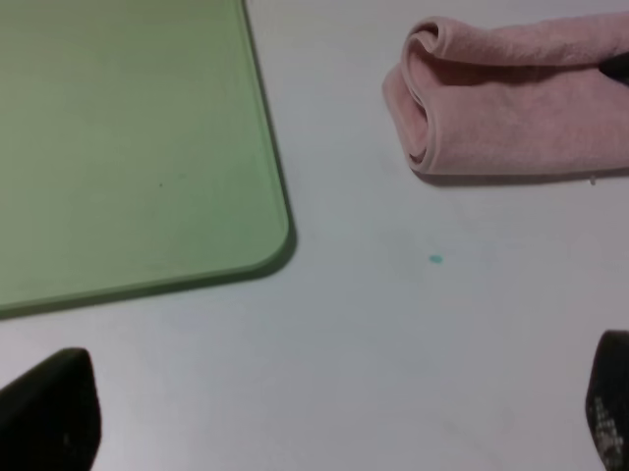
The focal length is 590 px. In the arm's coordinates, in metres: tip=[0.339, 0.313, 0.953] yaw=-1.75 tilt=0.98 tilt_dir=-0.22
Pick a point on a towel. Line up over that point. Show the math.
Towel: pixel (512, 100)
Where the gripper would land: below the image
Gap right in the image ≈ 0.132 m
Gap up in the image ≈ 0.247 m
Image right, in the arm's axes = (cos(yaw), sin(yaw)) = (cos(-1.75), sin(-1.75)) = (-0.178, -0.984)
Image up, in the arm's axes = (-sin(yaw), cos(yaw)) = (0.984, -0.178)
Move = gap right × image right + gap up × image up = 0.132 × (-0.178, -0.984) + 0.247 × (0.984, -0.178) = (0.220, -0.174) m
Goal = tip + move = (0.339, 0.313) + (0.220, -0.174) = (0.559, 0.139) m
Length of the move = √(0.220² + (-0.174)²) = 0.280 m
Already lined up (within 0.02 m)? 0.280 ≥ 0.02, so no
